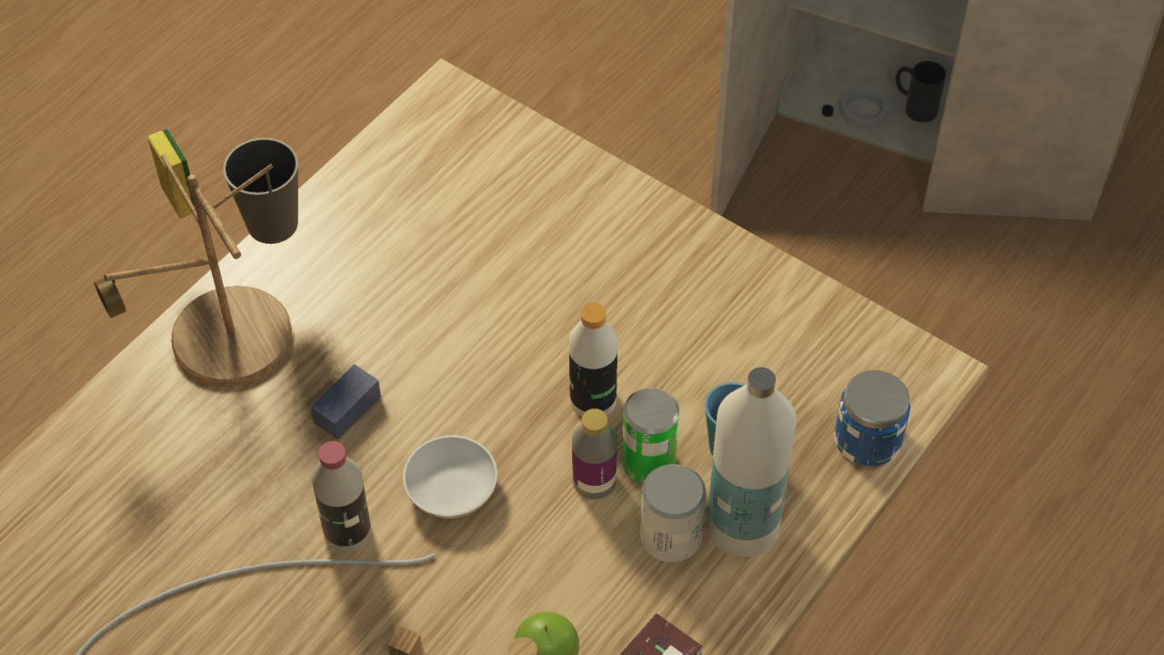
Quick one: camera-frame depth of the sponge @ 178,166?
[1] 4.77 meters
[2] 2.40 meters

2

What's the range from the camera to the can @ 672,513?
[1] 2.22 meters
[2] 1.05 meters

1

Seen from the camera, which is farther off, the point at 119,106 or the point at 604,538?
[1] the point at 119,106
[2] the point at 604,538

1

